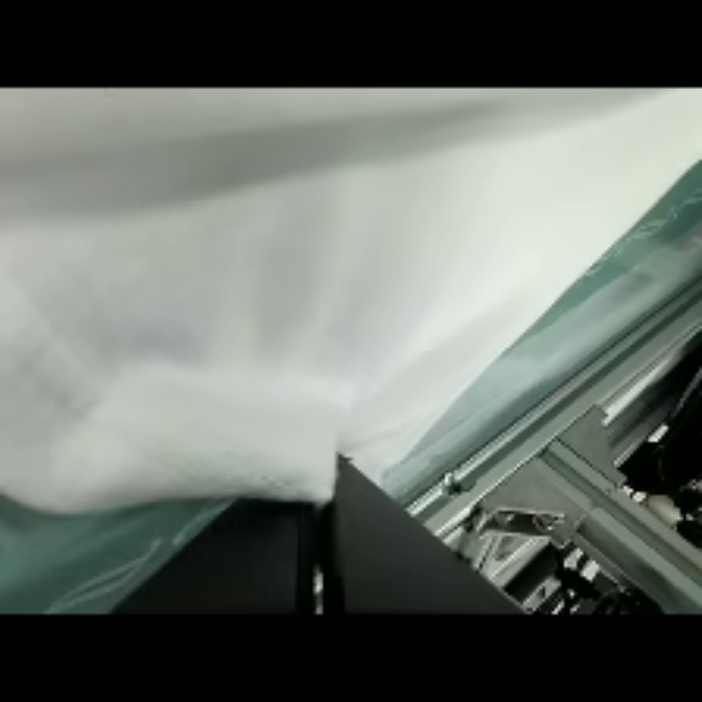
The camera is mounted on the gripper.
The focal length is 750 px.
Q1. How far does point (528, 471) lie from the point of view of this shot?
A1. 27.3 cm

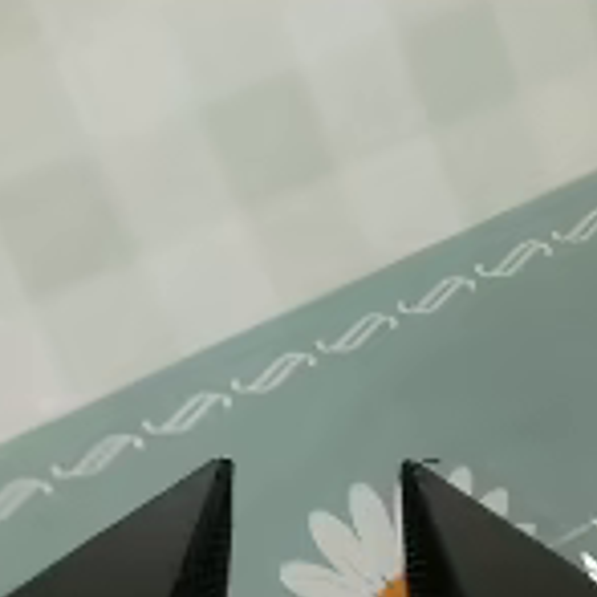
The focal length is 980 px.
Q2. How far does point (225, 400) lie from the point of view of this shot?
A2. 35.2 cm

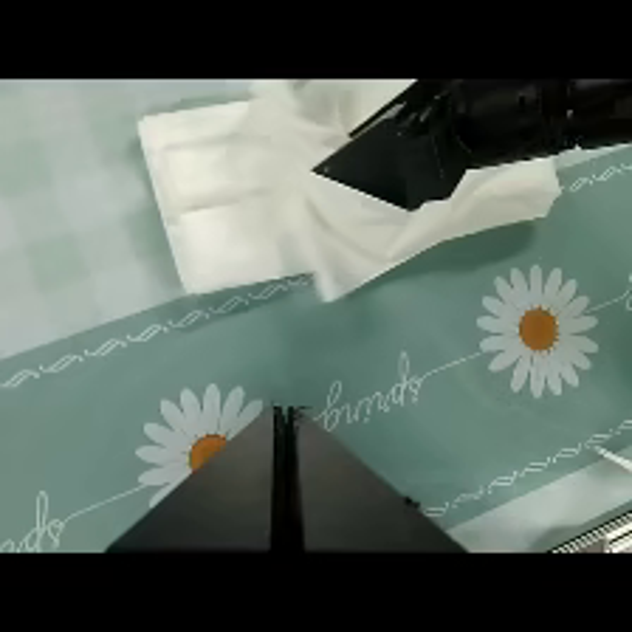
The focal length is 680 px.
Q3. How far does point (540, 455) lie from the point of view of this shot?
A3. 60.4 cm

